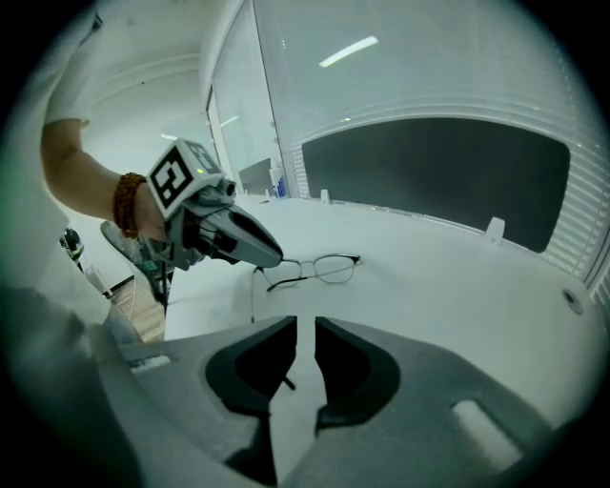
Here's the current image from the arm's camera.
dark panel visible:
1.
